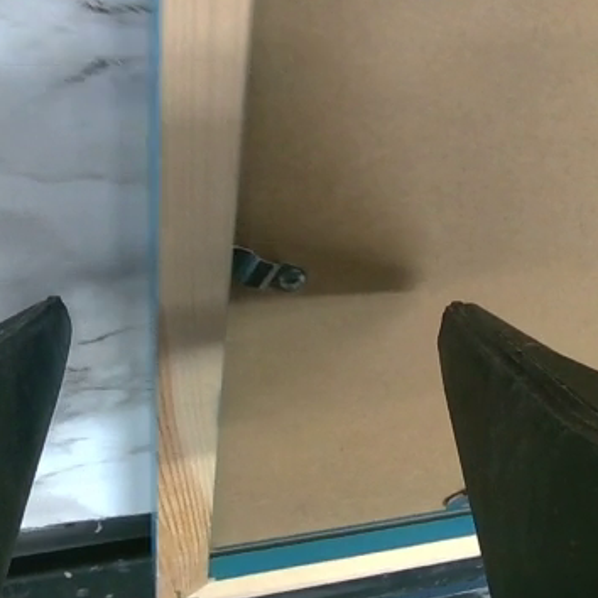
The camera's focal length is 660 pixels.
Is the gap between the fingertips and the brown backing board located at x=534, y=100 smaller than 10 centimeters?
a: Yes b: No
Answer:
a: Yes
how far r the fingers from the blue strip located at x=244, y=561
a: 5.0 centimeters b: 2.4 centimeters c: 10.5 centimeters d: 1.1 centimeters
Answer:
c: 10.5 centimeters
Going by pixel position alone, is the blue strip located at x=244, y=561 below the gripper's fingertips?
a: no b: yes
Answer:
b: yes
